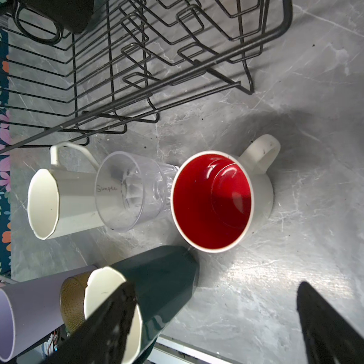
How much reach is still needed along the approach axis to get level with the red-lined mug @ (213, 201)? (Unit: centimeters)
15 cm.
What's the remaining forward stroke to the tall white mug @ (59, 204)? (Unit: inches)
5 in.
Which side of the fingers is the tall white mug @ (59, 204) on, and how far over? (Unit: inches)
Left by 7 in.
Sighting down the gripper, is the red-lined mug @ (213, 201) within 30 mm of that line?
No.
